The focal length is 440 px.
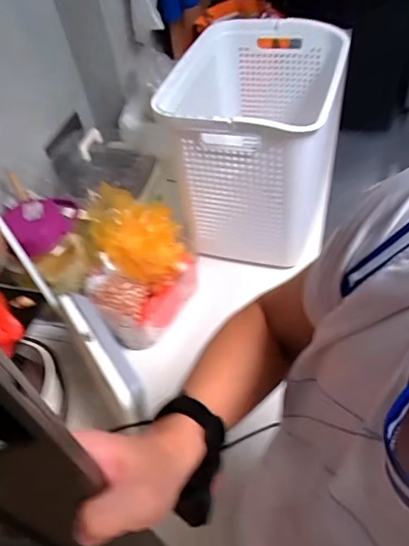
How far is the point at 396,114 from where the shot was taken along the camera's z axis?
260.9 centimetres

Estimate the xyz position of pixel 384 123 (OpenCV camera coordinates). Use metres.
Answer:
(1.021, -0.849, 2.546)

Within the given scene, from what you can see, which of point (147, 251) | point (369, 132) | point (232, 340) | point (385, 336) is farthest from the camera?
point (369, 132)

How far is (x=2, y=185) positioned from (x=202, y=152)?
0.441 meters

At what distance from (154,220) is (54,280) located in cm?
22.2

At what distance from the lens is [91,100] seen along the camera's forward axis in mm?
1067

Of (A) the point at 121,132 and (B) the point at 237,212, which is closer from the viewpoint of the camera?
(B) the point at 237,212

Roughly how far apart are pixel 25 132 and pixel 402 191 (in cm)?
100.4

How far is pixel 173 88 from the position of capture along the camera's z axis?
825 mm

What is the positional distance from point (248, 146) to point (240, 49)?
37.9 cm

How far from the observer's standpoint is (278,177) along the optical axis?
2.473 feet

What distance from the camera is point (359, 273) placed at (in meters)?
0.325

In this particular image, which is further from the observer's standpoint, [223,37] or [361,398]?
[223,37]

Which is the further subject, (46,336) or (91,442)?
(46,336)

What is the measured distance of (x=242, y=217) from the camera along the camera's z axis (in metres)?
0.866

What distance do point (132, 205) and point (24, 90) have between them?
0.353 metres

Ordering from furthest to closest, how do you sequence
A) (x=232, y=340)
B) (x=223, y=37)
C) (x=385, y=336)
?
(x=223, y=37)
(x=232, y=340)
(x=385, y=336)

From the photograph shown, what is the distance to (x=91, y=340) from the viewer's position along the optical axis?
68.3 centimetres

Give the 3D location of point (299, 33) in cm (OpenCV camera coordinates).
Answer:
(20.1, -50.7, 95.1)

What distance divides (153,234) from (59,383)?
1.057 ft

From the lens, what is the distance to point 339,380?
1.062ft

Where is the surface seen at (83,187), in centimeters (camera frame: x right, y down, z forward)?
(-28.5, -20.1, 104.2)

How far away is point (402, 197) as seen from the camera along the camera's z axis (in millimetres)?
316
